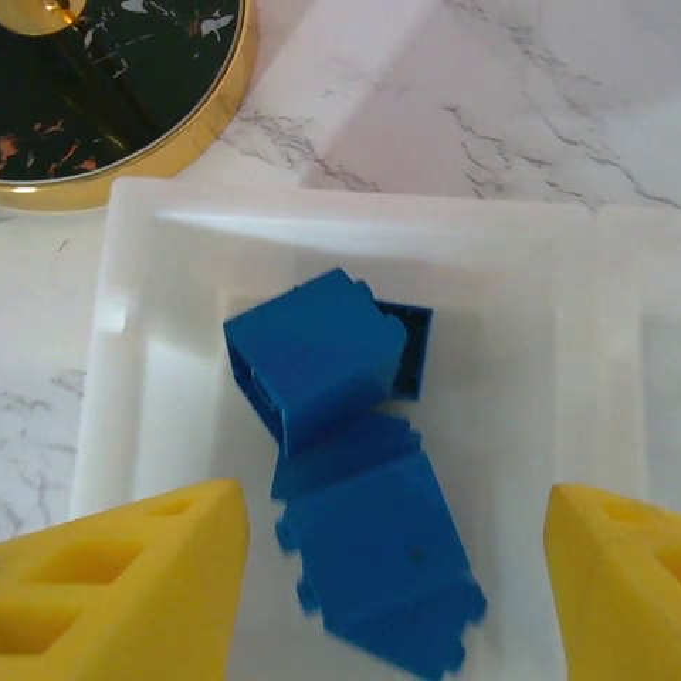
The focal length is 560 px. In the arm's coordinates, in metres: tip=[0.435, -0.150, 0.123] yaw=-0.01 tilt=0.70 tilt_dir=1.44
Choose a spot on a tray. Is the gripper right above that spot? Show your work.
Tray: pixel (131, 356)
Where the gripper would land: (379, 486)
Offset right in the image ≈ -0.060 m
Offset up in the image ≈ 0.030 m
Image right, in the arm's axes = (cos(yaw), sin(yaw)) = (cos(-0.01), sin(-0.01)) = (1.000, -0.010)
Image up, in the arm's axes = (-sin(yaw), cos(yaw)) = (0.010, 1.000)
Move = offset right × image right + offset up × image up = -0.060 × (1.000, -0.010) + 0.030 × (0.010, 1.000) = (-0.060, 0.031) m
New position = tip + move = (0.435, -0.150) + (-0.060, 0.031) = (0.375, -0.119) m
Distance to move = √((-0.060)² + 0.031²) = 0.068 m
Lined up (within 0.02 m)? 0.068 ≥ 0.02, so no
